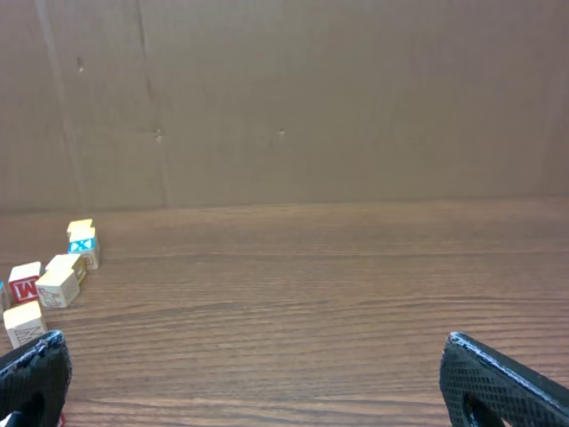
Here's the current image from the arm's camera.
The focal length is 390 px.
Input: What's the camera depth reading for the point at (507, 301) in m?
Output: 0.407 m.
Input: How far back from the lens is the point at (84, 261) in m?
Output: About 0.449 m.
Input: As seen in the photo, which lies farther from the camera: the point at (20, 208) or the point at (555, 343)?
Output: The point at (20, 208) is the more distant one.
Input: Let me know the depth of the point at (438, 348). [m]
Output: Approximately 0.348 m.
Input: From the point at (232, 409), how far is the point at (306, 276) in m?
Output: I get 0.187 m.
